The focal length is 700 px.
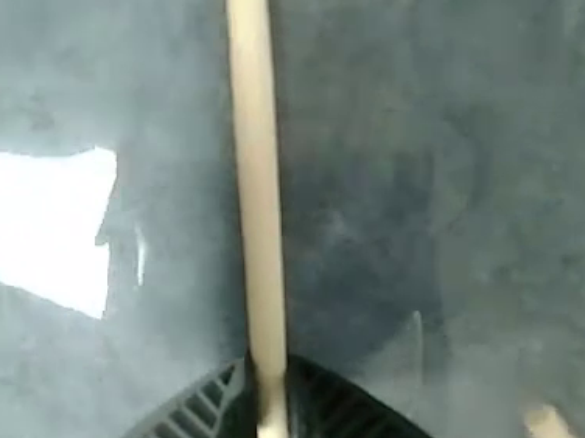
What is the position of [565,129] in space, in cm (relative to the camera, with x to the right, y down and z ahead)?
(3.9, -1.3, 9.9)

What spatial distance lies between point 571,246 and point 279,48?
5.4 centimetres

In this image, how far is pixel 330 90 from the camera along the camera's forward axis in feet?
0.32

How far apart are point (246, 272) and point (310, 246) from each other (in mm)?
11

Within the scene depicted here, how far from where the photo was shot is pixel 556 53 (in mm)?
95

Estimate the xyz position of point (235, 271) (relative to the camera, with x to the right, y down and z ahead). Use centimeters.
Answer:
(-0.9, 0.8, 11.1)

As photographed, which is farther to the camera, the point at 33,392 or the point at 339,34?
the point at 33,392

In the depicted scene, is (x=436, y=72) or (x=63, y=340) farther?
(x=63, y=340)

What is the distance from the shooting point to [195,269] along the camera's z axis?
0.11 m

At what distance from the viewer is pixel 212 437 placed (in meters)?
0.10

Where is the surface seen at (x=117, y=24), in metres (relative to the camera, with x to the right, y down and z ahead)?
(-0.023, -0.026, 0.095)

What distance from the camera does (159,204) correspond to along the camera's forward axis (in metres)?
0.11

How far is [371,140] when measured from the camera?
101 millimetres

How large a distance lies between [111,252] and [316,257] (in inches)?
1.26

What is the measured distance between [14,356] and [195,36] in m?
0.06

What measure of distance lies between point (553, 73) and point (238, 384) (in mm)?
65

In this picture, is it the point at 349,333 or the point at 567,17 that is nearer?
the point at 567,17

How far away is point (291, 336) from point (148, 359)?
2.5 cm

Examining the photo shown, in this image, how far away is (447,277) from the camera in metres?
0.11

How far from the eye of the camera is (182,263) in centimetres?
11.0

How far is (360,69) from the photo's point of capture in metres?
0.10
